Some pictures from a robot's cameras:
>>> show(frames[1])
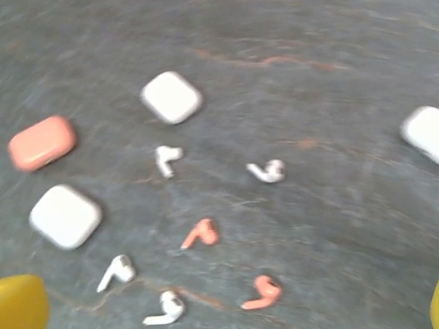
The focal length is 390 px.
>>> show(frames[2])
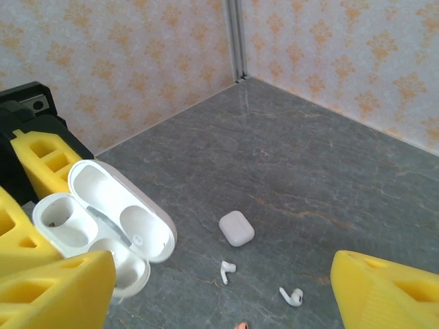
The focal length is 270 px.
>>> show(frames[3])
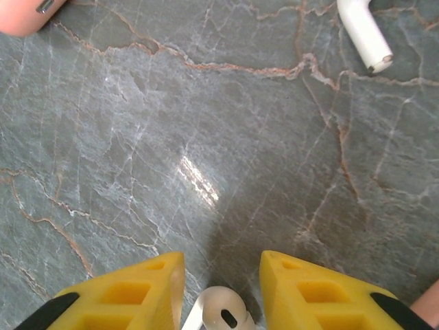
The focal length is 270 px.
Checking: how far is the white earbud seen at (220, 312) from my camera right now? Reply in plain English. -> Relative to the camera, the white earbud seen at (220, 312) sits at a depth of 9.0 cm.
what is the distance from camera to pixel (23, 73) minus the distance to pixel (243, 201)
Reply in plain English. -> Pixel (23, 73) is more remote from the camera than pixel (243, 201) by 3.8 cm.
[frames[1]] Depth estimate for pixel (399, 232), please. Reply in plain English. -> Pixel (399, 232) has a depth from the camera of 32.3 cm.
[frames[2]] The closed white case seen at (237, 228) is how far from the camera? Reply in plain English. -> The distance from the camera to the closed white case seen at (237, 228) is 42.9 cm.
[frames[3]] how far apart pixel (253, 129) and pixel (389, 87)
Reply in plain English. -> Pixel (253, 129) and pixel (389, 87) are 4.0 cm apart.
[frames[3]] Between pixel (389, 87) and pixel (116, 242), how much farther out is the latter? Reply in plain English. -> With pixel (389, 87) set to zero depth, pixel (116, 242) sits at 4.7 cm.
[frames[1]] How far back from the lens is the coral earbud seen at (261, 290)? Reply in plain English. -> Relative to the camera, the coral earbud seen at (261, 290) sits at a depth of 30.5 cm.
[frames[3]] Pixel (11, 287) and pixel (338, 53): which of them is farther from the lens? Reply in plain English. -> Looking at pixel (11, 287) and pixel (338, 53), the one further back is pixel (11, 287).
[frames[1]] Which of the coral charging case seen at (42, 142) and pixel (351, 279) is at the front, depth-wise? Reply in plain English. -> Measured from the camera, the closer of the coral charging case seen at (42, 142) and pixel (351, 279) is pixel (351, 279).
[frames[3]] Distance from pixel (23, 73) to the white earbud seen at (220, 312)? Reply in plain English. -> distance from the white earbud seen at (220, 312) to pixel (23, 73) is roughly 14.2 cm
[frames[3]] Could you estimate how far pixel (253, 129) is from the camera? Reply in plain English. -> Looking through the camera, pixel (253, 129) is about 8.9 cm away.
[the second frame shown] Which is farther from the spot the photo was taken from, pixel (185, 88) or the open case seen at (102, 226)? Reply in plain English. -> Between pixel (185, 88) and the open case seen at (102, 226), the more distant from the lens is pixel (185, 88).
